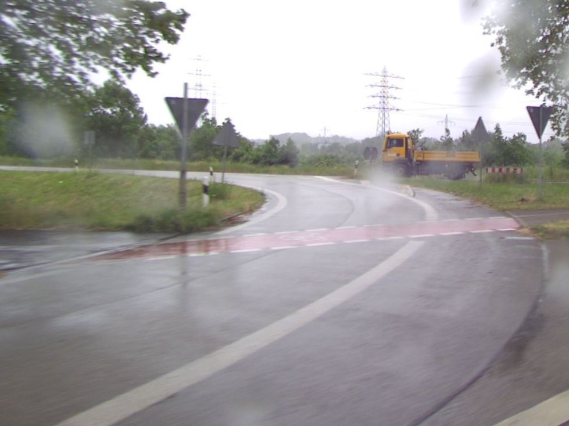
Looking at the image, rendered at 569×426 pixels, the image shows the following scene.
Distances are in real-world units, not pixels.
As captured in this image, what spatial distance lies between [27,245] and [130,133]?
49483mm

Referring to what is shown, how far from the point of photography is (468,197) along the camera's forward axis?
19.8 m

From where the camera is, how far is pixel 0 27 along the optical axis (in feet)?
50.5

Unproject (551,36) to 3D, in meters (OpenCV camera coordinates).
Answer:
(8.19, -5.22, 16.37)

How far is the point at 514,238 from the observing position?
1005cm

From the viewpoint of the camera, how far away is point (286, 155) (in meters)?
50.5

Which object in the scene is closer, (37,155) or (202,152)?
(202,152)

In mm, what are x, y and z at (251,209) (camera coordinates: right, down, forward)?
(-922, -126, 17948)

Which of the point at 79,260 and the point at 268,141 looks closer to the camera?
the point at 79,260

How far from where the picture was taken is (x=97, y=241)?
12.2 m

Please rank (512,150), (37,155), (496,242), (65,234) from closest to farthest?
(496,242), (65,234), (512,150), (37,155)

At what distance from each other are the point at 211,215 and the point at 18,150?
212ft

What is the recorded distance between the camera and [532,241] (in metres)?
9.75

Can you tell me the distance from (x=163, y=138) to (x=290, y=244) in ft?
171

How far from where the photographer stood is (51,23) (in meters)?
14.1

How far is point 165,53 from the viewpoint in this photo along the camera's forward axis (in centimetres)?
1469

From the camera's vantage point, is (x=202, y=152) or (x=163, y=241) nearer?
(x=163, y=241)

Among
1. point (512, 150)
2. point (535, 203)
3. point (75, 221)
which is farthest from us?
point (512, 150)

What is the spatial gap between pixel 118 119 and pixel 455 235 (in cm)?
5122

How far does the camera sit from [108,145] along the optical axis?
60.1 metres

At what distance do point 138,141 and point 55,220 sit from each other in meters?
49.2

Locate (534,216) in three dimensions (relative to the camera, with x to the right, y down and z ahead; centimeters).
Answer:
(618, 14, 1361)

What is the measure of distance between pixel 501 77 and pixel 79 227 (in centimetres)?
1400
